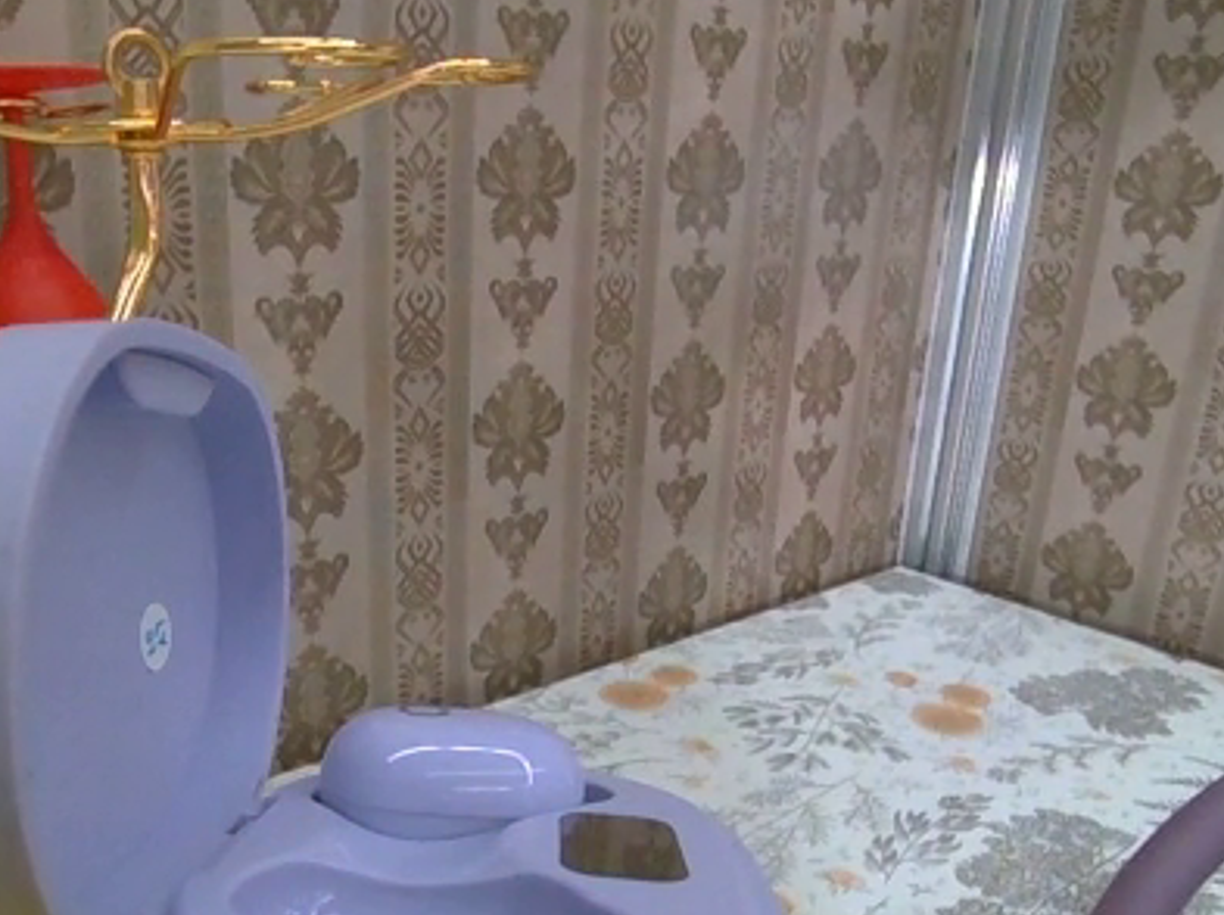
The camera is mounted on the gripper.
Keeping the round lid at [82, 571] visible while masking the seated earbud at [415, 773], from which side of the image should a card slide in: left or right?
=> right
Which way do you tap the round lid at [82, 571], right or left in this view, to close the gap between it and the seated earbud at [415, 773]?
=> right
